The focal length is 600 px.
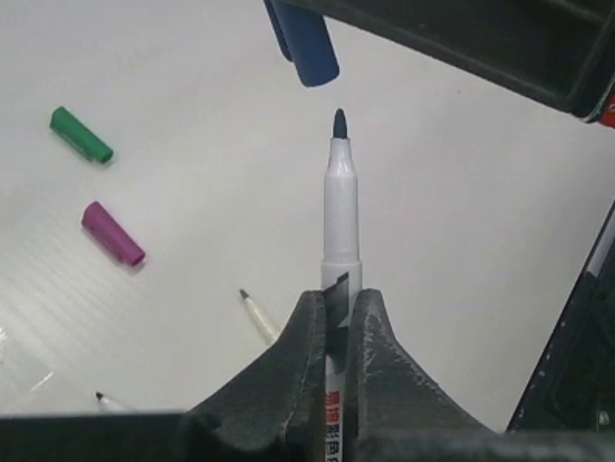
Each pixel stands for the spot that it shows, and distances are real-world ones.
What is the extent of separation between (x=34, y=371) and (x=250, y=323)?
109 mm

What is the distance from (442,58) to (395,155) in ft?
1.002

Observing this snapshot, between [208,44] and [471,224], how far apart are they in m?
0.239

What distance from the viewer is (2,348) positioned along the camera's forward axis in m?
0.310

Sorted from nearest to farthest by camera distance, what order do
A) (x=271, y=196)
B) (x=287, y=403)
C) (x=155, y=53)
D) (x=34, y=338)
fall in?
(x=287, y=403), (x=34, y=338), (x=271, y=196), (x=155, y=53)

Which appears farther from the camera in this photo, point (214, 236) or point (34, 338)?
point (214, 236)

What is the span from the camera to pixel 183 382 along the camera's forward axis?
1.068ft

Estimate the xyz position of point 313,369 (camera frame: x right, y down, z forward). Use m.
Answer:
(0.001, 0.022, 0.096)

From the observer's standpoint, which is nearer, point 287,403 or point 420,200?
point 287,403

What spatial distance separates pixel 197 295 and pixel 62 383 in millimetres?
80

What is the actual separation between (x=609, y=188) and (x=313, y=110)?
28.2cm

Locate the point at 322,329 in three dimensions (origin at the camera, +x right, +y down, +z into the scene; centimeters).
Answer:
(0.3, 1.9, 11.7)

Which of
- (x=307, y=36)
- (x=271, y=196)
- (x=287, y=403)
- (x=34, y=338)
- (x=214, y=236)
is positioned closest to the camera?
(x=287, y=403)

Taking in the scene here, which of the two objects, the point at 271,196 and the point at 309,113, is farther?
the point at 309,113

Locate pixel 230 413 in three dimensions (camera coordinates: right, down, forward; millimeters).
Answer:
(-10, 23, 79)

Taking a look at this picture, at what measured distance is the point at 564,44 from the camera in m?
0.148

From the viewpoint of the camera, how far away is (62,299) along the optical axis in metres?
0.329

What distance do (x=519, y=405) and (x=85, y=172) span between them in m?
0.303

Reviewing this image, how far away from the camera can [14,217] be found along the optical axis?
34.4cm

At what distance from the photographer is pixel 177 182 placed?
386 mm

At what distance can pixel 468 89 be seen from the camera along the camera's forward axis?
526 millimetres

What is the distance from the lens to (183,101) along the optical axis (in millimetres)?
420

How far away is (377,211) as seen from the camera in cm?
42.2
